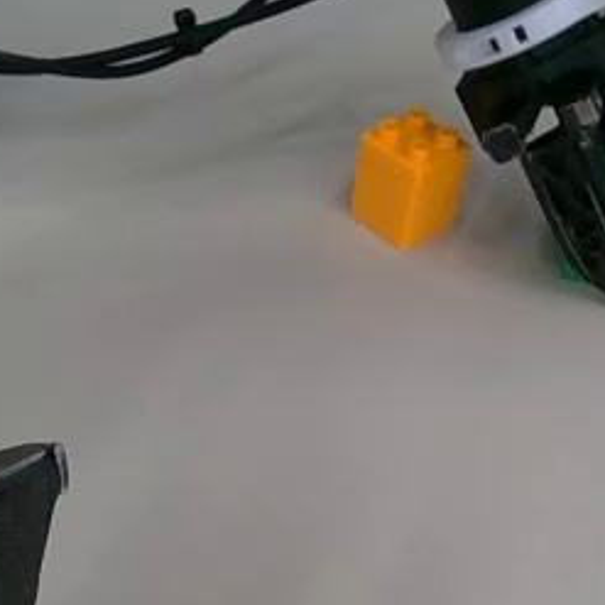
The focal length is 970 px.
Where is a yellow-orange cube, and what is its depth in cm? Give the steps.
Pixel: (412, 172)
Opposite edges: (399, 248), (423, 110)
Size in the image = √((423 - 399)² + (248 - 110)²) = 140 px
True size ≈ 5.1 cm
Distance = focal length × true size / size in the image = 970 × 5.1 / 140 = 35.3 cm
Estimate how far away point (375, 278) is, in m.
0.36
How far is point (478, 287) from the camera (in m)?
0.36
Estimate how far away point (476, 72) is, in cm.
32.8
